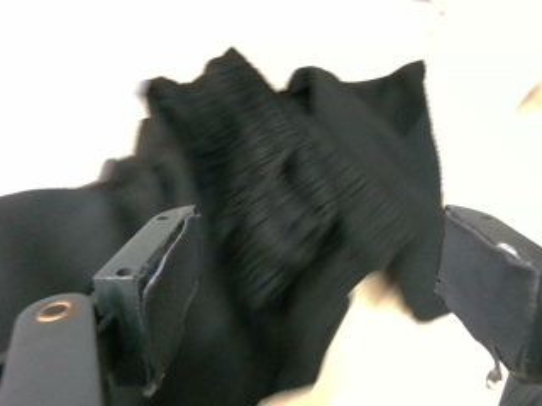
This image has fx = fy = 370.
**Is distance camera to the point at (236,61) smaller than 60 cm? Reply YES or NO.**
YES

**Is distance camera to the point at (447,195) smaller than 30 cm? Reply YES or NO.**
YES

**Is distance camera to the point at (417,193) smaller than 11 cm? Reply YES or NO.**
NO

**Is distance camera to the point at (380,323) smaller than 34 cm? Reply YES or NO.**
YES

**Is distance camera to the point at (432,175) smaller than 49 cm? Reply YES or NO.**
YES

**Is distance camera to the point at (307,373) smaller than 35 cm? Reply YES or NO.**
YES

